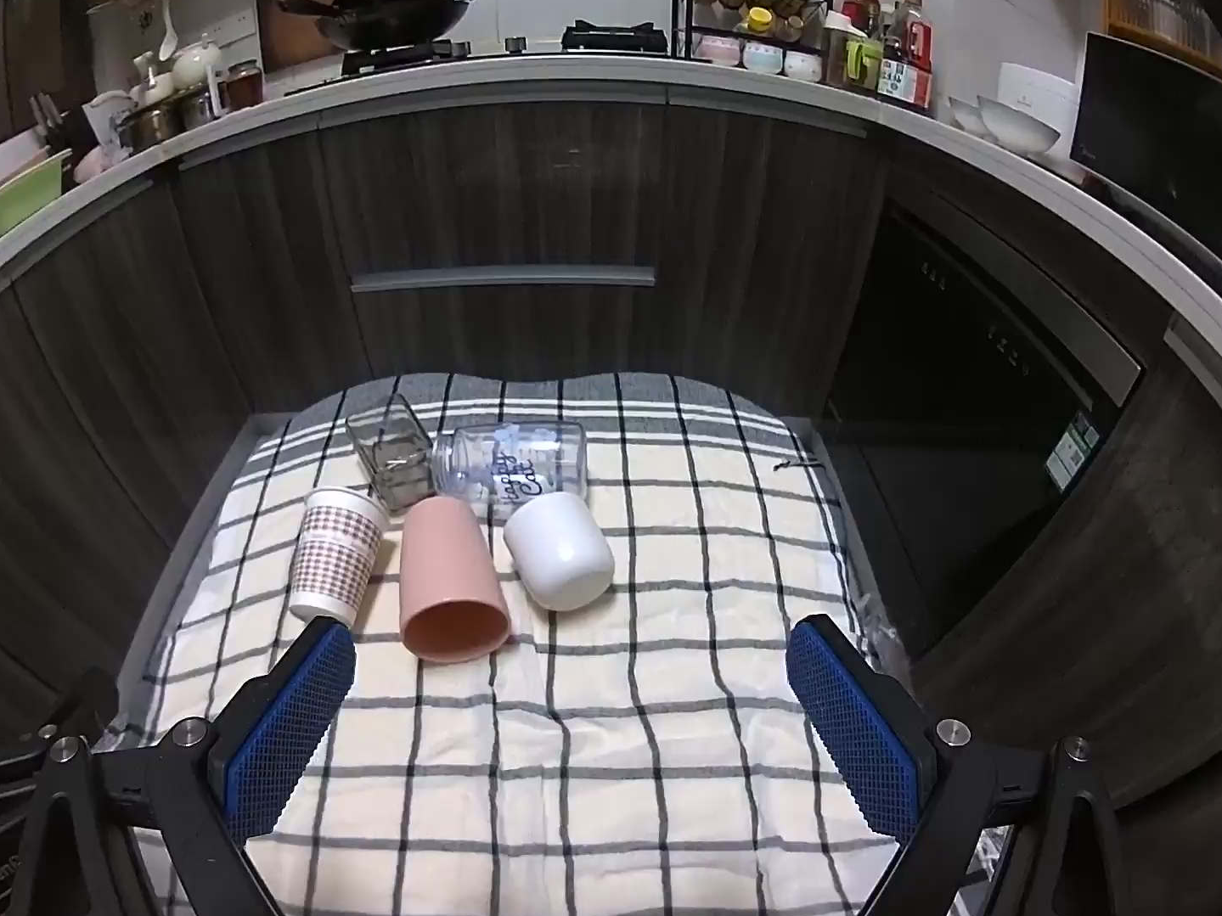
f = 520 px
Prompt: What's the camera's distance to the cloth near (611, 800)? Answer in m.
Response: Estimated at 0.278 metres.

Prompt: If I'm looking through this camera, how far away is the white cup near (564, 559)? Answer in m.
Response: That's 0.346 metres.

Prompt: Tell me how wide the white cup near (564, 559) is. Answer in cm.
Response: Just about 6.3 centimetres.

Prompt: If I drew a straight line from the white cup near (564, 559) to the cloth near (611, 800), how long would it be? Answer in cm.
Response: That's roughly 16.4 centimetres.

